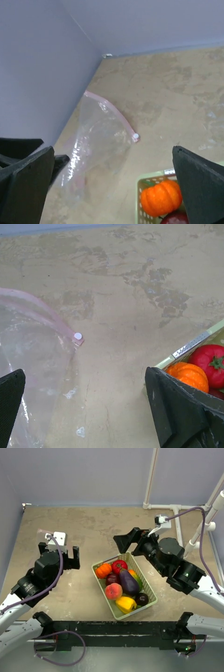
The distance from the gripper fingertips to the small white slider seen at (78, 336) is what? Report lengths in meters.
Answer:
0.275 metres.
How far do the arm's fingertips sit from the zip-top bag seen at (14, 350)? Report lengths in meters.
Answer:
0.314 metres.
